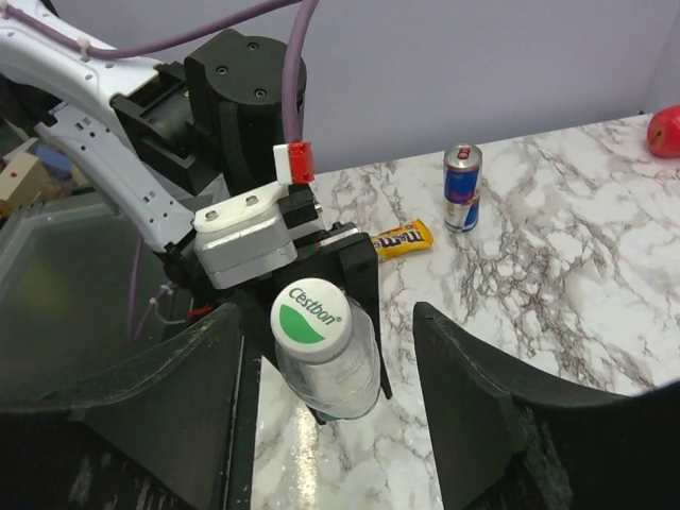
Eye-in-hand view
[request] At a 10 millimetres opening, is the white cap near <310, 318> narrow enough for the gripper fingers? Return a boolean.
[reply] False
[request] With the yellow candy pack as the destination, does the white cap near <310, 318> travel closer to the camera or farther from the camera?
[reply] farther
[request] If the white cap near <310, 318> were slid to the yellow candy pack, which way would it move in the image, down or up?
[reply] up
